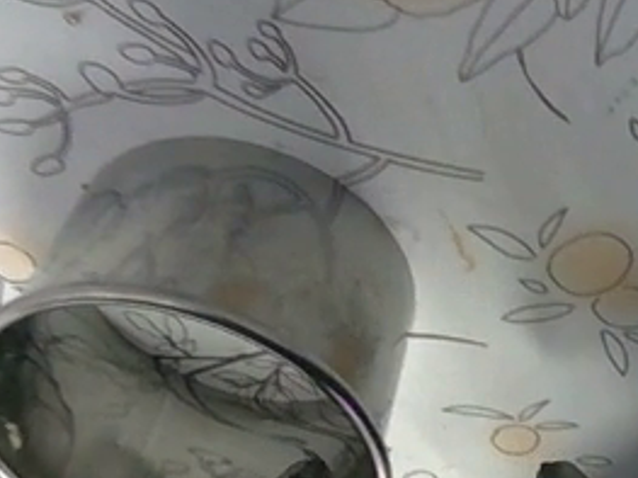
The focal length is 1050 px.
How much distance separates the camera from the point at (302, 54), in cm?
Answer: around 13.9 cm
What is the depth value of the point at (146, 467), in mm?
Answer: around 172 mm
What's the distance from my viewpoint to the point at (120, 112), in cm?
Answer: around 15.3 cm
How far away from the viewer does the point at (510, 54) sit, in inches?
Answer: around 5.2 in
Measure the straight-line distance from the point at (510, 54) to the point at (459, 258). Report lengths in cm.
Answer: around 3.5 cm
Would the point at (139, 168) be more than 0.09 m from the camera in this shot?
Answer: yes
